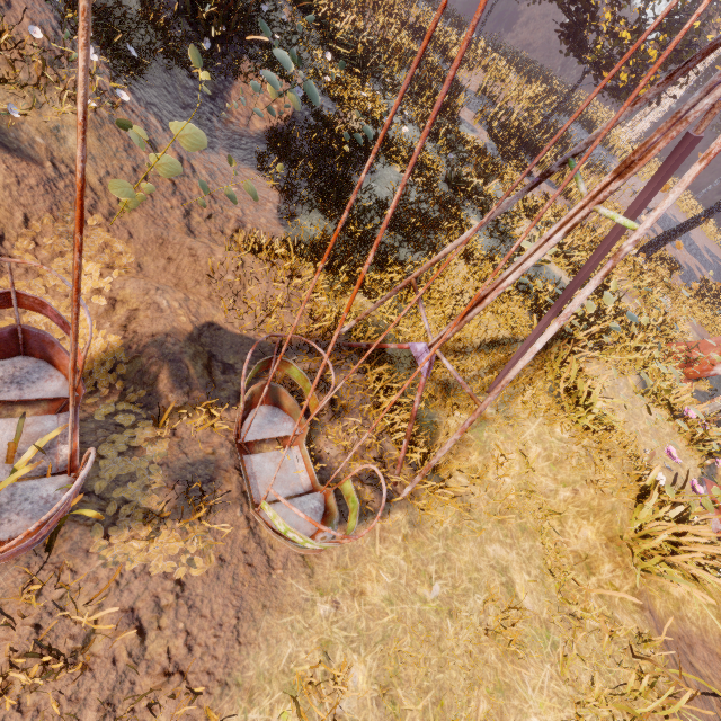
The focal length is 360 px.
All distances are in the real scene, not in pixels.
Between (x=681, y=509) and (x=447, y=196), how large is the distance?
36.2 ft

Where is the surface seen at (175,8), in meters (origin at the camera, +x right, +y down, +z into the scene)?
(-4.37, -8.30, 8.50)

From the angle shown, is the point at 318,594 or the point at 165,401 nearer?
the point at 318,594

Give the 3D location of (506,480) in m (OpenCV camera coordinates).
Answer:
(2.70, 2.22, 6.67)

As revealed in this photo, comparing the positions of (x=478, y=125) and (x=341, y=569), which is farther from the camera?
(x=478, y=125)

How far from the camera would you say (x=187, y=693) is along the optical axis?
306 centimetres

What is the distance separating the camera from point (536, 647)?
5.07 m

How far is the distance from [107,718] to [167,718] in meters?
0.46

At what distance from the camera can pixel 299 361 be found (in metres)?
6.01

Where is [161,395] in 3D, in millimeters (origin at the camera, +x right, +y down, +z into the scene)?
(-2667, 476, 4836)

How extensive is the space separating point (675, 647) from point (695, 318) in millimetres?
21549

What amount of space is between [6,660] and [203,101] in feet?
36.1

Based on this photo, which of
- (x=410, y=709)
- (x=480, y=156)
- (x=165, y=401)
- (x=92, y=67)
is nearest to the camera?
(x=410, y=709)

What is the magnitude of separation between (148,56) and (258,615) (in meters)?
10.7

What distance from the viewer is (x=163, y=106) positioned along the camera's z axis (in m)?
7.89

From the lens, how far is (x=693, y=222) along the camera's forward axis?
19.6 m

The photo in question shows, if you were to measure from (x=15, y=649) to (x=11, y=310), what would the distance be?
14.3ft

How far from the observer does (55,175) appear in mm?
5555

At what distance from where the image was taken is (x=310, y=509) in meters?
4.33

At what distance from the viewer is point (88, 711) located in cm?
285

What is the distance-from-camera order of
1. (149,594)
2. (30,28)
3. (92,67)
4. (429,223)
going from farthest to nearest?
(429,223), (92,67), (30,28), (149,594)

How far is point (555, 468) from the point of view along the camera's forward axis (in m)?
7.02

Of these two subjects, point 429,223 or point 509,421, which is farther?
point 429,223
